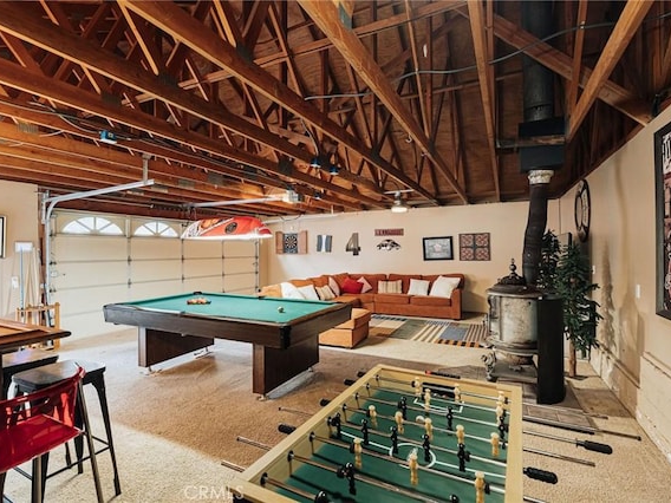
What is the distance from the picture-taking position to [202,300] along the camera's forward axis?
467cm

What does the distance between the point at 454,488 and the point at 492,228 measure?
25.9 ft

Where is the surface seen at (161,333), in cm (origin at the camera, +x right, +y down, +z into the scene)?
(-230, 108, 440)

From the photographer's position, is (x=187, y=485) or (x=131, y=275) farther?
(x=131, y=275)

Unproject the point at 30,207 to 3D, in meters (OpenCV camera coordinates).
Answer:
(-4.99, -0.72, 5.38)

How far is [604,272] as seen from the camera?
4.16 m

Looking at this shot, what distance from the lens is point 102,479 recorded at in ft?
7.52

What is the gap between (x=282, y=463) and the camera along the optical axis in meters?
1.29

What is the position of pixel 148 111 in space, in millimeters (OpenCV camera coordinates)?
(-2616, -1952, 4651)

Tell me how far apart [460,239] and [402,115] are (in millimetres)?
6074

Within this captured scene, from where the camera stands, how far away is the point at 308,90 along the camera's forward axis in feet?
17.0

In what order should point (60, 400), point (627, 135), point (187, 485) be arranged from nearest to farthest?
point (60, 400) → point (187, 485) → point (627, 135)

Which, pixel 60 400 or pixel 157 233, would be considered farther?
pixel 157 233

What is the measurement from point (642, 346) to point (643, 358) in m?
0.17

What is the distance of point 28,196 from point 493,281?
9384mm

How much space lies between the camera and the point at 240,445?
2.70m

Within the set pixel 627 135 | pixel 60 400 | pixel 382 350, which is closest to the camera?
pixel 60 400

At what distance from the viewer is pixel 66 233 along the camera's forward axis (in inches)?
247

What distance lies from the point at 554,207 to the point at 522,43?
6.04 meters

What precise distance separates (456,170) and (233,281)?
6893mm

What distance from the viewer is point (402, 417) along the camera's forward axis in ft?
5.52

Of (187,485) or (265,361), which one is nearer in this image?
(187,485)

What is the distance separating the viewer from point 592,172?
4641mm
